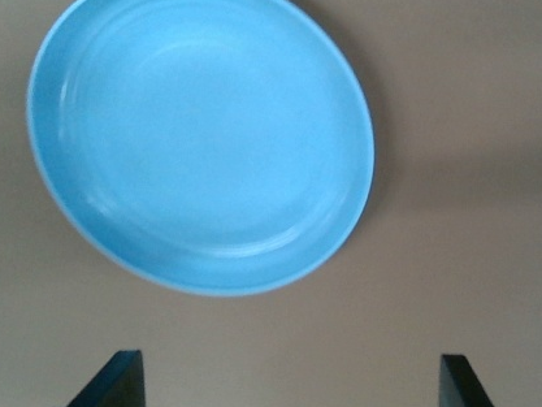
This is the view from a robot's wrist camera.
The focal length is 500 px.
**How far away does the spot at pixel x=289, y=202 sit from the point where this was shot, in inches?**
roughly 12.5 in

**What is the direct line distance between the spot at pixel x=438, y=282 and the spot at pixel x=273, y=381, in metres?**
roughly 0.158 m

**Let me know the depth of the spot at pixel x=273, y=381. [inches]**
roughly 15.9 in

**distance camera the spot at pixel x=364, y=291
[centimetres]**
roughly 34.9 cm

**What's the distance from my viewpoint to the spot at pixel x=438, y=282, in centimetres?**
roughly 33.4 cm

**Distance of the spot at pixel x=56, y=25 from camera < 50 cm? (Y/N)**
Y

